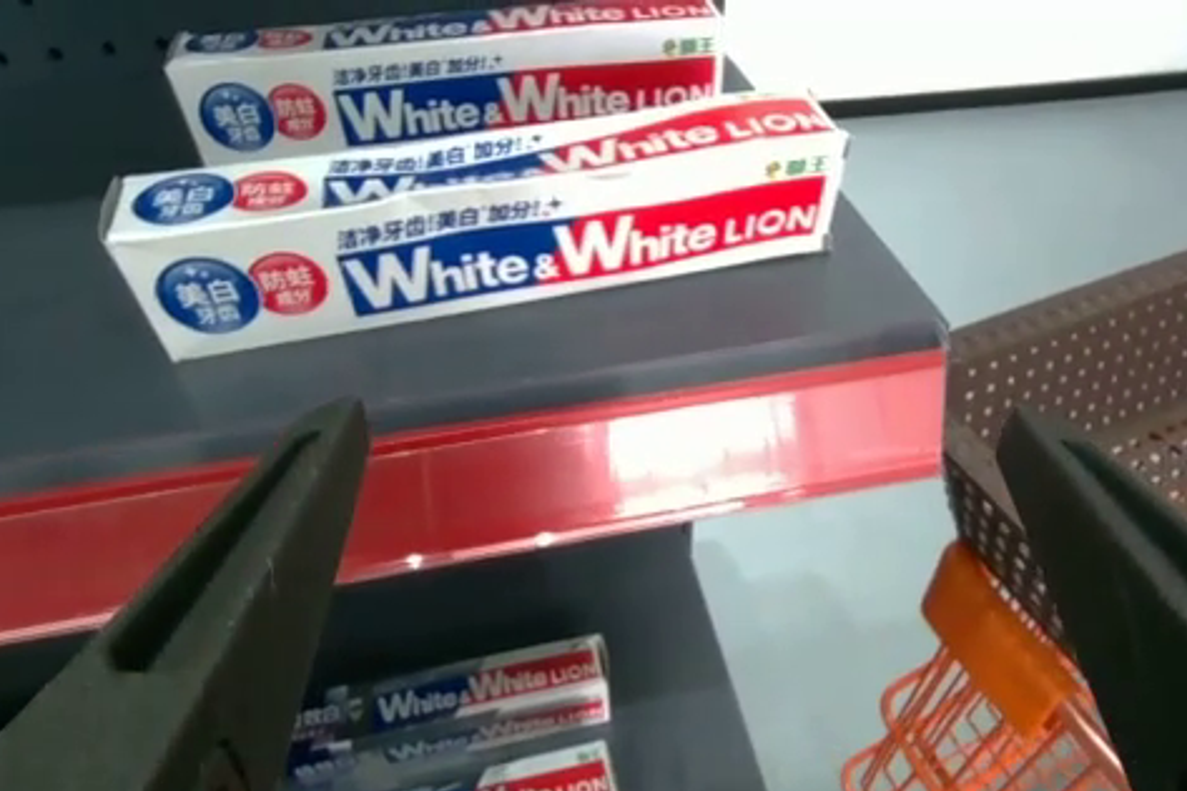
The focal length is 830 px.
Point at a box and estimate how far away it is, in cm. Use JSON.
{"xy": [292, 91], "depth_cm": 31.5}
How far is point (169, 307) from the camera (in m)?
0.244
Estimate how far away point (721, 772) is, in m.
0.616
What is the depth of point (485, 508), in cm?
24.8
